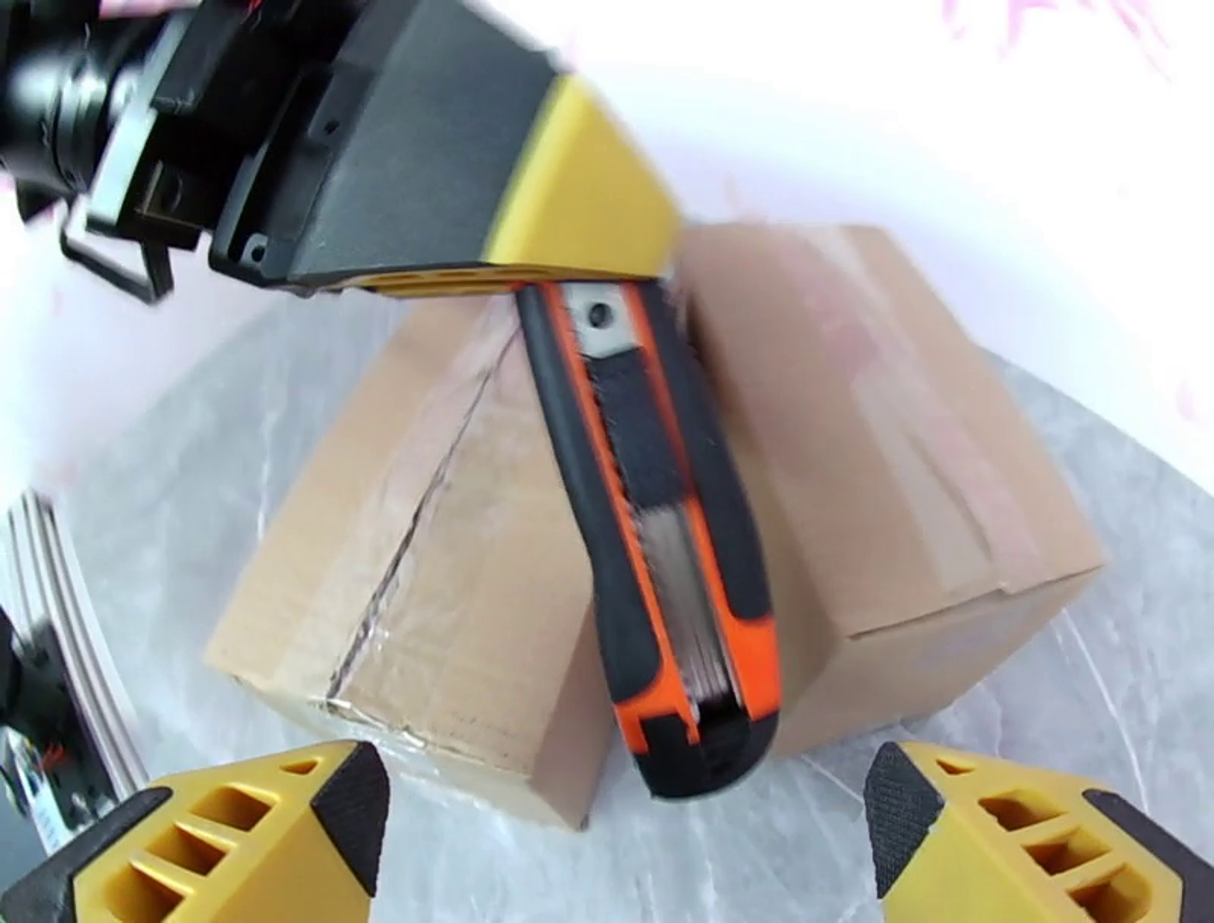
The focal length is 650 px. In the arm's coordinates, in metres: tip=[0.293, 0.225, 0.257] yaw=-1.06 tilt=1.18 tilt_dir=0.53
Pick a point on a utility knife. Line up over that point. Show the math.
Utility knife: pixel (654, 516)
Where the gripper would land: (653, 870)
Error right in the picture ≈ 0.004 m
Error up in the picture ≈ 0.055 m
Picture right, in the arm's axes = (cos(yaw), sin(yaw)) = (cos(-1.06), sin(-1.06)) = (0.489, -0.872)
Picture up, in the arm's axes = (-sin(yaw), cos(yaw)) = (0.872, 0.489)
Move = error right × picture right + error up × picture up = 0.004 × (0.489, -0.872) + 0.055 × (0.872, 0.489) = (0.050, 0.023) m
New position = tip + move = (0.293, 0.225) + (0.050, 0.023) = (0.343, 0.248) m
Length of the move = √(0.050² + 0.023²) = 0.055 m
Lined up already (within 0.02 m)? 0.055 ≥ 0.02, so no
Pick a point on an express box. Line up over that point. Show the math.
Express box: pixel (456, 609)
Where the gripper would land: (653, 870)
Error right in the picture ≈ -0.061 m
Error up in the picture ≈ 0.073 m
Picture right, in the arm's axes = (cos(yaw), sin(yaw)) = (cos(-1.06), sin(-1.06)) = (0.489, -0.872)
Picture up, in the arm's axes = (-sin(yaw), cos(yaw)) = (0.872, 0.489)
Move = error right × picture right + error up × picture up = -0.061 × (0.489, -0.872) + 0.073 × (0.872, 0.489) = (0.034, 0.089) m
New position = tip + move = (0.293, 0.225) + (0.034, 0.089) = (0.327, 0.314) m
Length of the move = √(0.034² + 0.089²) = 0.095 m
Lined up already (within 0.02 m)? 0.095 ≥ 0.02, so no
